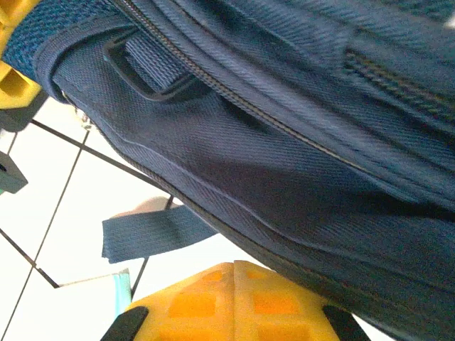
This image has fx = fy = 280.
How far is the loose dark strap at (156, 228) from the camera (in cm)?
16.0
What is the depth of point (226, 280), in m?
0.075
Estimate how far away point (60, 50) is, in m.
0.099
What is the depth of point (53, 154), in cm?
23.6
